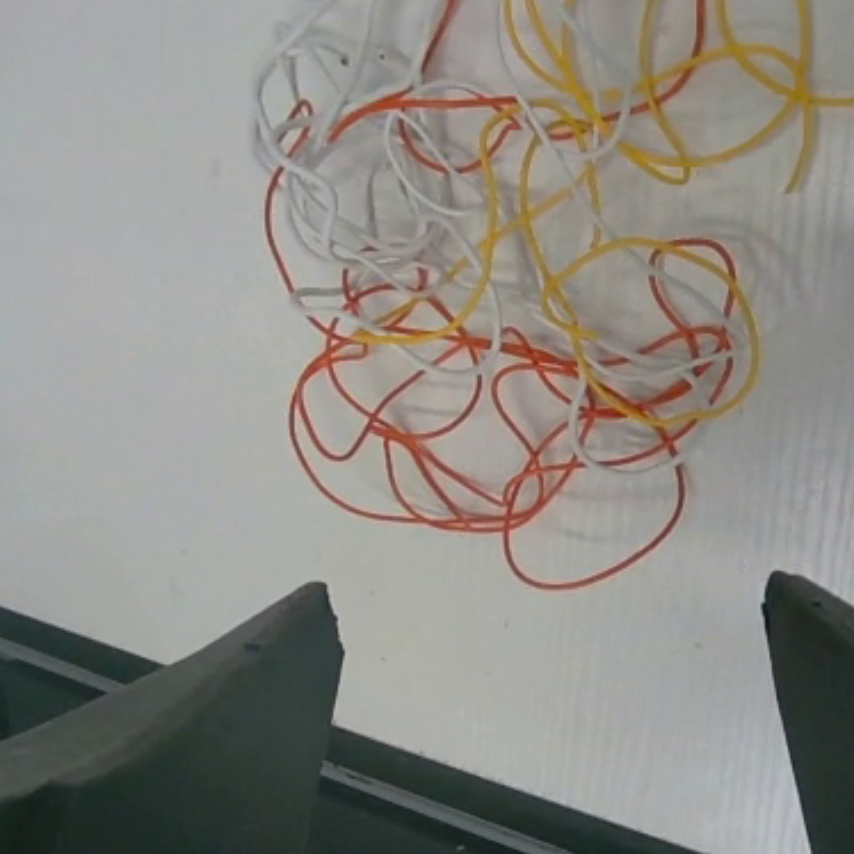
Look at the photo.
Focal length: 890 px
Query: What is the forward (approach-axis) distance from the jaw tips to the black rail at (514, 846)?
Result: Around 37 millimetres
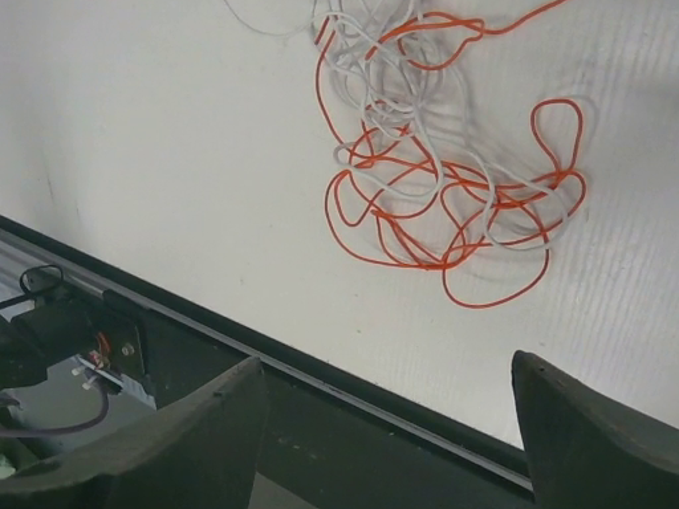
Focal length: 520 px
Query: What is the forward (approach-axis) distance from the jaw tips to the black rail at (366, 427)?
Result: Around 104 millimetres
